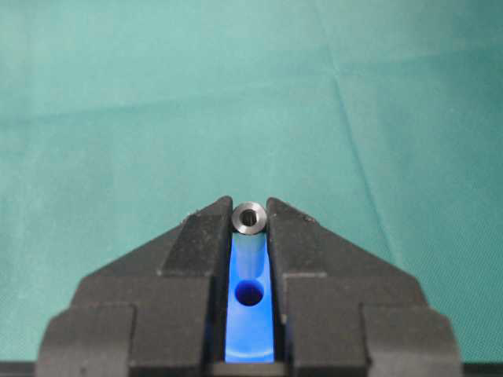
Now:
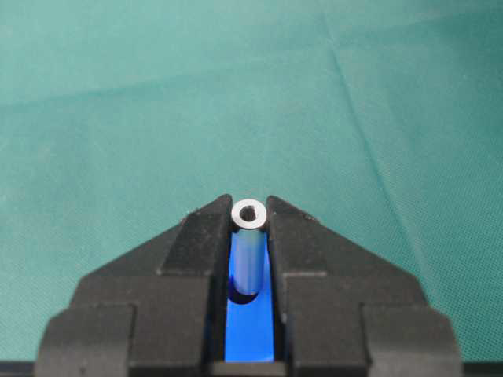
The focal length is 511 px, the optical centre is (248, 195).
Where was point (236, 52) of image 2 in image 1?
[248, 76]
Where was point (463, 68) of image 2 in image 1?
[451, 102]
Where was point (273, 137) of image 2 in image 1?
[279, 157]
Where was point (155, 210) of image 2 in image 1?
[172, 217]
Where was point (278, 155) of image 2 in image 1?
[283, 174]
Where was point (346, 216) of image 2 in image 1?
[340, 231]
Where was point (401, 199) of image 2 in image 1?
[388, 219]
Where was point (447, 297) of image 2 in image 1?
hidden
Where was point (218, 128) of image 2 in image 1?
[230, 146]
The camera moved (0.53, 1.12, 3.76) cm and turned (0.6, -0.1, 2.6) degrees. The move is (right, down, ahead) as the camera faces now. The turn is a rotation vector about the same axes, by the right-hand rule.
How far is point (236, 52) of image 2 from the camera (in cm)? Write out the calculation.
Match in image 1: (248, 76)
Lens distortion: small
Corrected for the turn = (248, 76) rotated by (-0.6, 0.1, -2.6) degrees = (244, 82)
Shift in y = 82 − 52 = 30 px
Pixels from centre = 82 − 195 = -113 px
Depth = (focal length × move down − pixels from centre × move ahead) / shift = (511 × 1.12 − (-113) × 3.76) / 30 = (572.32 − (-424.88)) / 30 = 997.2 / 30 = 33.2 cm
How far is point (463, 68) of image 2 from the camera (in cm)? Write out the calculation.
Match in image 1: (451, 102)
Lens distortion: small
Corrected for the turn = (451, 102) rotated by (-0.6, 0.1, -2.6) degrees = (447, 98)
Shift in y = 98 − 68 = 30 px
Pixels from centre = 98 − 195 = -97 px
Depth = (focal length × move down − pixels from centre × move ahead) / shift = (511 × 1.12 − (-97) × 3.76) / 30 = (572.32 − (-364.72)) / 30 = 937.04 / 30 = 31.2 cm
